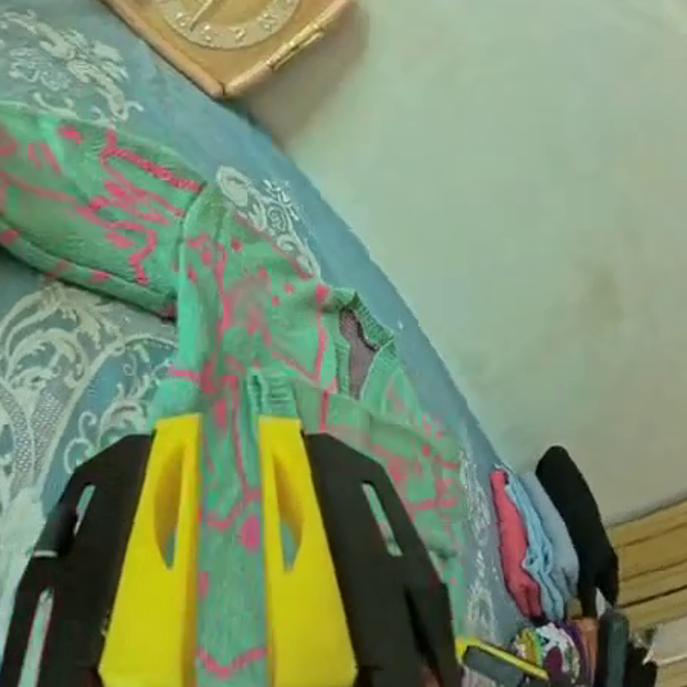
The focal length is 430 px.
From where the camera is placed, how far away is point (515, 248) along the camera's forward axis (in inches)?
44.25

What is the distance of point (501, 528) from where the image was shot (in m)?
1.20

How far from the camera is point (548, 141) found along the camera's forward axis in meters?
0.96

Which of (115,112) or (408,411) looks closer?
(115,112)

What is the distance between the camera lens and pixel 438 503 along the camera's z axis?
70.8cm

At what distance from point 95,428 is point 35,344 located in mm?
78

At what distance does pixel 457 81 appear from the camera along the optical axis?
0.90 metres

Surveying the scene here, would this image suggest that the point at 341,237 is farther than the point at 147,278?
Yes

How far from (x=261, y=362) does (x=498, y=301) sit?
2.974 feet

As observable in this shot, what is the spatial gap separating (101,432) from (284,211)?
613 mm

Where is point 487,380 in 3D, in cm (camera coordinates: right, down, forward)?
(47.0, 10.5, 138.1)

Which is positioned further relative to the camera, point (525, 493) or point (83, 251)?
point (525, 493)

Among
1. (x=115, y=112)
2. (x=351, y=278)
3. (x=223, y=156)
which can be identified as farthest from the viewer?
(x=351, y=278)

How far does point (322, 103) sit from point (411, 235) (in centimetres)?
38.8

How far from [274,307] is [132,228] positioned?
0.23 meters

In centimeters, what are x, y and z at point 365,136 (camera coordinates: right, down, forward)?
(7.1, -48.2, 97.5)

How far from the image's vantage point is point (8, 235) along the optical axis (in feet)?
0.87

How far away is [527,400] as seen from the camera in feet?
4.66

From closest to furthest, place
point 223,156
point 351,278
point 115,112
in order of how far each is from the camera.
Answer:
point 115,112 → point 223,156 → point 351,278

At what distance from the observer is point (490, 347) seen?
1.30m

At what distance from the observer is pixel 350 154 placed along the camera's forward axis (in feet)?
3.29

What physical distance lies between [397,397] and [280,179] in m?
0.49

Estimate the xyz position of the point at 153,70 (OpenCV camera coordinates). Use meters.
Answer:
(-0.301, -0.513, 0.658)
